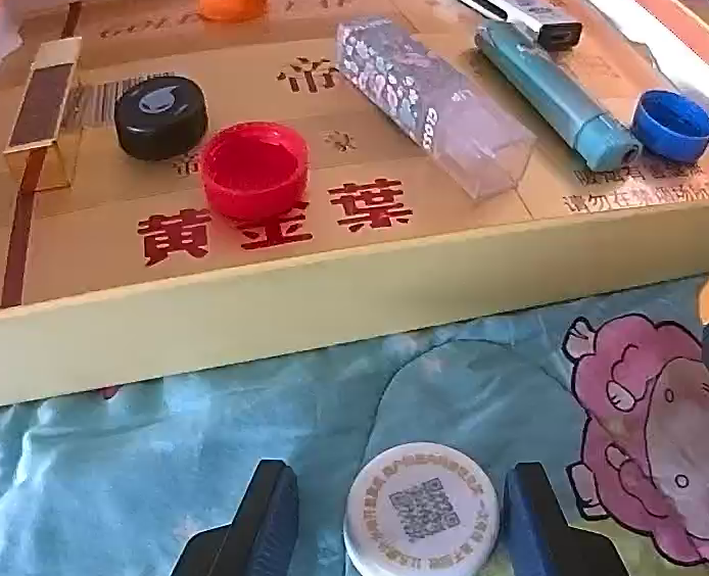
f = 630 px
Which one is less deep in the scene, the blue cap @ (673,124) or the orange cap @ (234,1)? Tell me briefly. The blue cap, I think.
quick q: the red cap @ (254,173) under 3 in from the cam? Answer yes or no. no
If you measured straight from the gold box @ (45,116) to the shallow orange-rimmed tray @ (214,321) with a ruler, what would you get? Answer in a sentence. I'd say 3.9 in.
I'm wondering how far the QR code @ (423,520) is from the orange cap @ (234,1). Tell me briefly. Best guess: 8.7 in.
Depth reading at the shallow orange-rimmed tray @ (214,321)? Tell me briefly. Maybe 5.1 in.
If I'm looking through this camera, how far away is the QR code @ (423,520)? Tell me briefly. Approximately 4.3 in.
Compared with the surface at (151,545), is the black cap @ (159,118) closer to the camera? Answer yes or no. no
The gold box @ (45,116) — depth? Answer in a sentence. That's 6.8 in.
